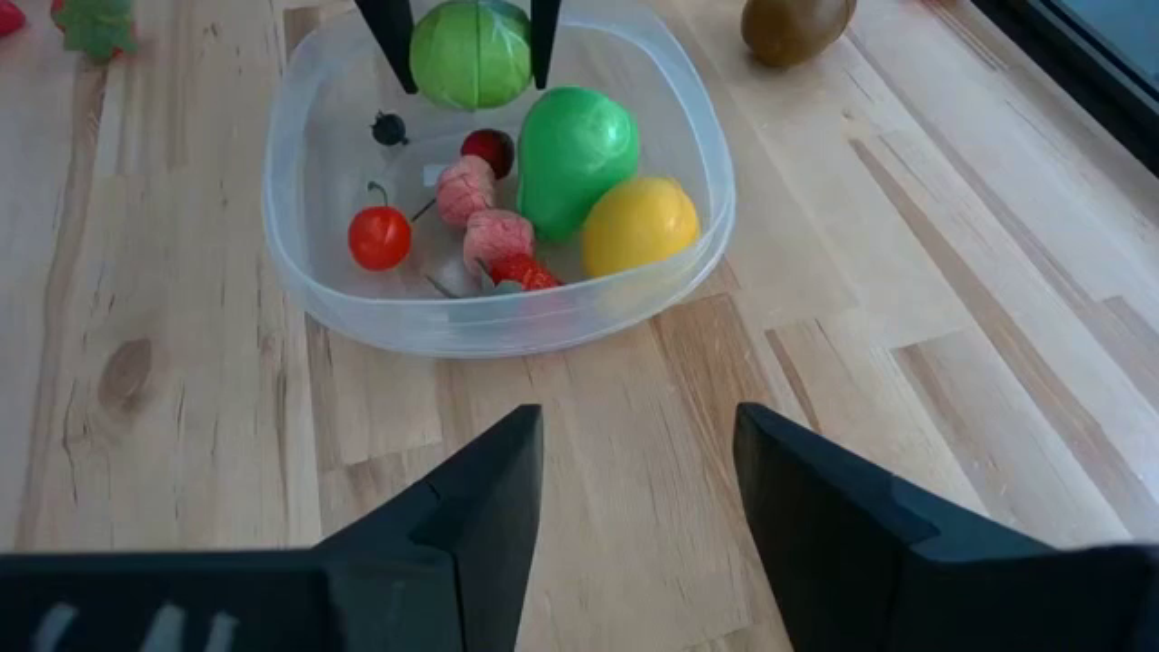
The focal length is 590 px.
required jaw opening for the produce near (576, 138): 0.057 meters.
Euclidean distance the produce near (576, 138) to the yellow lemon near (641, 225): 0.045 meters.
